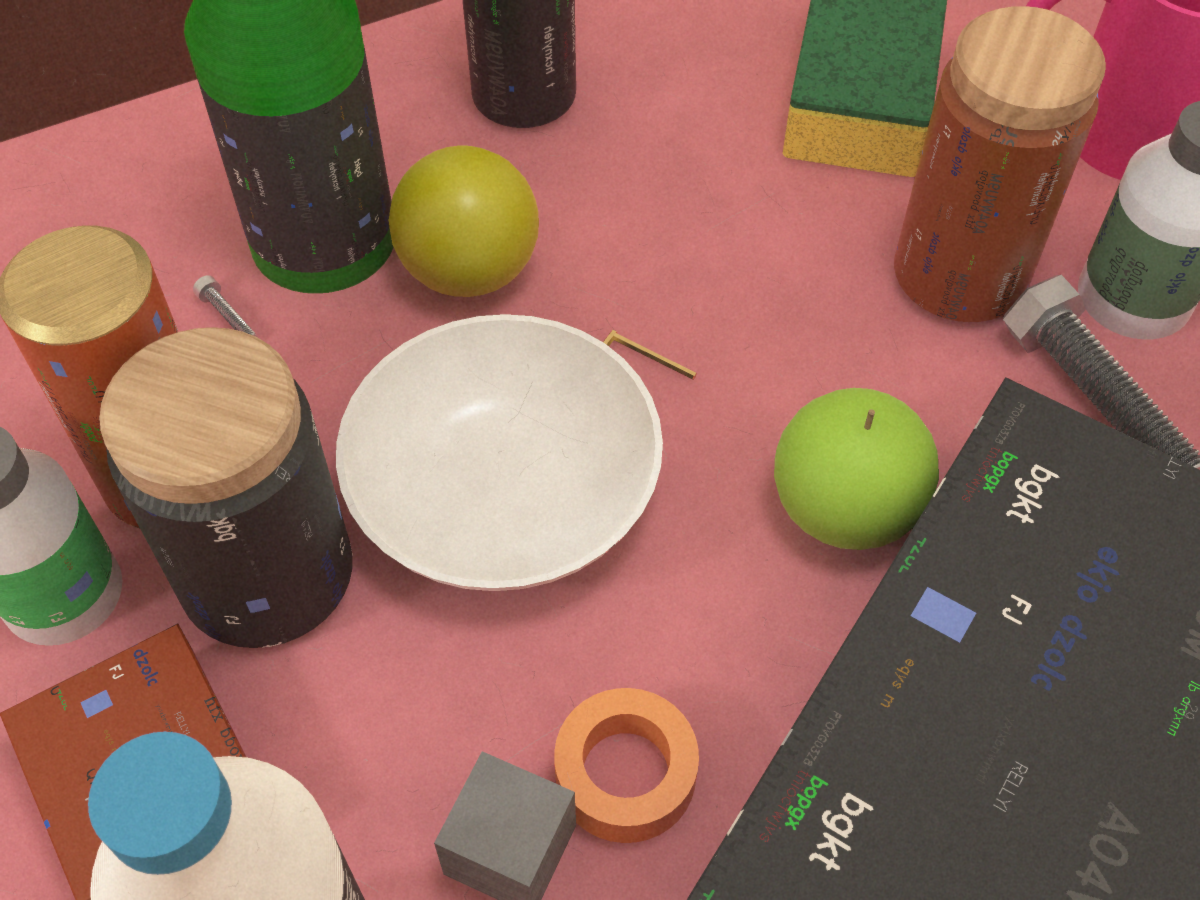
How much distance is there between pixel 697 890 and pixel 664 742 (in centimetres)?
7.8

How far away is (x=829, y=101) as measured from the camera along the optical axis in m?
0.676

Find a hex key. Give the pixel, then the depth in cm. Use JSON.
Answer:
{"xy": [648, 353], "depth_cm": 64.2}

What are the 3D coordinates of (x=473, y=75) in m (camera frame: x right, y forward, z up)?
(-0.062, 0.707, 0.184)

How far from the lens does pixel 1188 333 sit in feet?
2.140

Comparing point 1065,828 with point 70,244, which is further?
point 70,244

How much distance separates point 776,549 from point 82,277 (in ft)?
0.939

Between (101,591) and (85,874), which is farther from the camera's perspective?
(101,591)

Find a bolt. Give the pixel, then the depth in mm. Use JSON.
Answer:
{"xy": [1091, 365], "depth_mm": 614}

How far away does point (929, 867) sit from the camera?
0.467 m

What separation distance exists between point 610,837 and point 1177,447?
281mm

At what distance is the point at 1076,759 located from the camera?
1.598 feet

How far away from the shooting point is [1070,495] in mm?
544

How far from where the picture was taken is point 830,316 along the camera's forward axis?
2.157 feet

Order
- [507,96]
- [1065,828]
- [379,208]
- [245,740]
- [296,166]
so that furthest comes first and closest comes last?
[507,96] → [379,208] → [296,166] → [245,740] → [1065,828]

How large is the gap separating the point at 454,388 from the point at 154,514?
0.562 feet

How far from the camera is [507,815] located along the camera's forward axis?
49.4 centimetres

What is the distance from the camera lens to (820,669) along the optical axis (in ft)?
1.844

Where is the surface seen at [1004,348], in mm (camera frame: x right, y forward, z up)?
(182, 647, 46)
